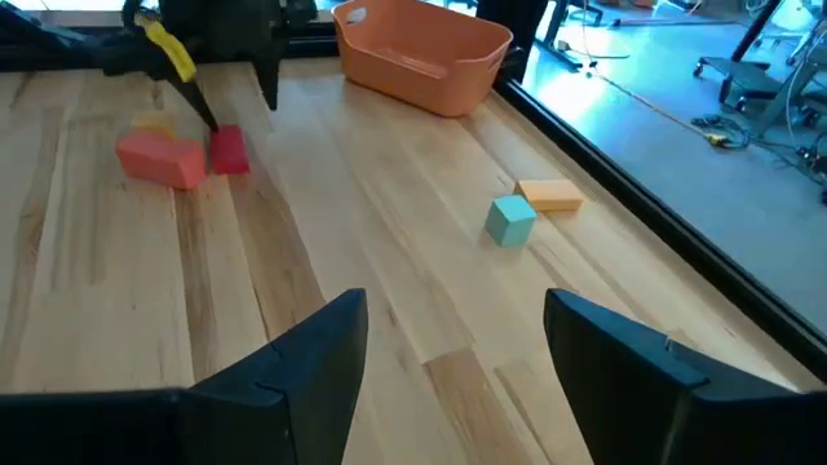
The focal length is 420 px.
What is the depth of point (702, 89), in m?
3.085
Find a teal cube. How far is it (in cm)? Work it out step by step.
Location: (512, 215)
Opposite edges: (501, 246), (519, 195)
Size in the image = √((519 − 501)² + (246 − 195)²) = 54 px
Actual size ≈ 4.8 cm
Depth = focal length × actual size / size in the image = 420 × 4.8 / 54 = 37.3 cm
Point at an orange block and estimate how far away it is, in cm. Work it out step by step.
Location: (159, 159)
Opposite edges: (155, 181), (168, 135)
Size in the image = √((168 − 155)² + (181 − 135)²) = 48 px
Actual size ≈ 4.1 cm
Depth = focal length × actual size / size in the image = 420 × 4.1 / 48 = 35.9 cm
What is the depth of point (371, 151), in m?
0.438
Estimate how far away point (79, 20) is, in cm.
55.0
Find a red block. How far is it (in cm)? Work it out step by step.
Location: (228, 150)
Opposite edges: (211, 149), (244, 149)
Size in the image = 244 − 211 = 33 px
Actual size ≈ 3.0 cm
Depth = focal length × actual size / size in the image = 420 × 3.0 / 33 = 38.2 cm
